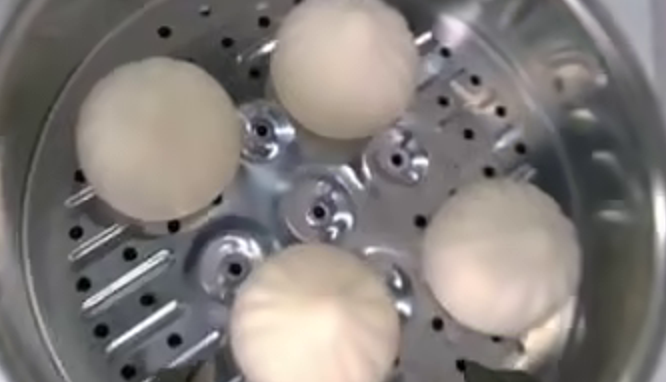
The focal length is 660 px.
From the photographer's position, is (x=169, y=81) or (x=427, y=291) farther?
(x=427, y=291)

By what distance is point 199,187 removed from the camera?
0.979 ft

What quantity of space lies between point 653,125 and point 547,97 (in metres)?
0.07

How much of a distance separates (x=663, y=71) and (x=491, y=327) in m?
0.39

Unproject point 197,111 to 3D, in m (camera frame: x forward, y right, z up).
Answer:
(0.292, -0.061, 0.036)

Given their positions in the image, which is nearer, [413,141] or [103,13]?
[103,13]

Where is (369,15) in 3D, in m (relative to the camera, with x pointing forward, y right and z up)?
(0.311, 0.017, 0.082)

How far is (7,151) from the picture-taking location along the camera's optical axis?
27.1cm

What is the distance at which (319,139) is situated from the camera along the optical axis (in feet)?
1.12

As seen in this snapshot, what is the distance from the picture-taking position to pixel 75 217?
30.8 cm

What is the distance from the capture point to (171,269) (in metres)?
0.31

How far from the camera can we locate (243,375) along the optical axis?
11.47 inches

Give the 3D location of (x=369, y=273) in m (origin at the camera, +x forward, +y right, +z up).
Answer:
(0.286, 0.015, -0.036)

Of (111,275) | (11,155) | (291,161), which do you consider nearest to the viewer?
(11,155)

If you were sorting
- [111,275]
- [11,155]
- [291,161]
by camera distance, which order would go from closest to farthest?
[11,155], [111,275], [291,161]

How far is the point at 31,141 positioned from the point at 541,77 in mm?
253

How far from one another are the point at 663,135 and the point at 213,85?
0.20 meters

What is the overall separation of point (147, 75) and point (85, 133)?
3.8cm

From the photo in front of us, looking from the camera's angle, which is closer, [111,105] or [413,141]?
[111,105]

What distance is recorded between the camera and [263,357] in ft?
0.89

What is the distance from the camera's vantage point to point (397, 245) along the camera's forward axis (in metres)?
0.33

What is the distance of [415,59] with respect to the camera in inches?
12.69

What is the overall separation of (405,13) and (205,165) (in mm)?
150
